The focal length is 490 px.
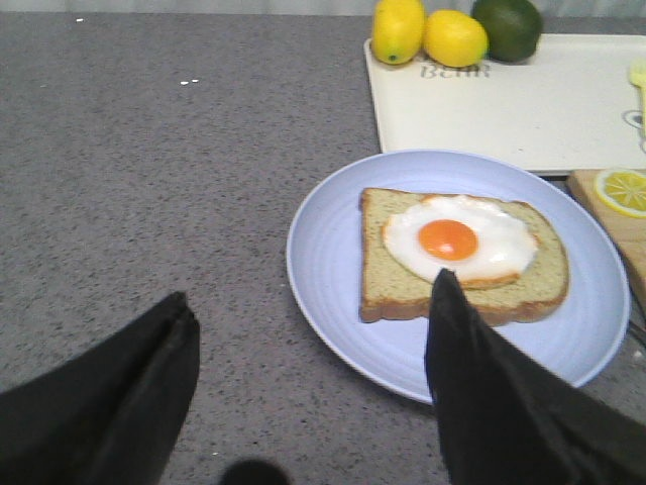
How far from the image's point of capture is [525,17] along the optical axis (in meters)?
0.548

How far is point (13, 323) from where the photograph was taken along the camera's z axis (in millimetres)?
329

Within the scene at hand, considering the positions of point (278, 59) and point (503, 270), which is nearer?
point (503, 270)

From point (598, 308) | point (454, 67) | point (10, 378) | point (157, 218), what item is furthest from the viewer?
point (454, 67)

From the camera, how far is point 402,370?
30.5 centimetres

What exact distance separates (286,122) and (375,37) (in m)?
0.157

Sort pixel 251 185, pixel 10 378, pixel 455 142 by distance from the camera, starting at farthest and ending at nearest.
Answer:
1. pixel 455 142
2. pixel 251 185
3. pixel 10 378

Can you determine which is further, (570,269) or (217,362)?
(570,269)

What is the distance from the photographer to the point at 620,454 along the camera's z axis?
6.2cm

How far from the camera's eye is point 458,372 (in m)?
0.099

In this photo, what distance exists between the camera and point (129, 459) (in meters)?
0.081

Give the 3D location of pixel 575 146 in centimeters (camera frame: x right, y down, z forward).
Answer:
(23.9, -7.0, 47.3)

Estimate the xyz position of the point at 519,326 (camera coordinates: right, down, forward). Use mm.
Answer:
(130, 71, 332)

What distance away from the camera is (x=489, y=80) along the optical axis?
559 millimetres

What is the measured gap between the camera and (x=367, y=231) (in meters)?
0.361

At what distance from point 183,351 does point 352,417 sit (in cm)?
21.3

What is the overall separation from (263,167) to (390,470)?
0.893 feet

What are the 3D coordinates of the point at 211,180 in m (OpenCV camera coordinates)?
(-0.099, -0.035, 0.434)

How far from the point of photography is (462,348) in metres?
0.098

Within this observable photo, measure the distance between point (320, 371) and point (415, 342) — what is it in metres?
0.064

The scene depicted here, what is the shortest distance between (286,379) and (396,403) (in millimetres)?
68

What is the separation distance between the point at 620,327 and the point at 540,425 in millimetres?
276

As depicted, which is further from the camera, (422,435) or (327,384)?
(327,384)
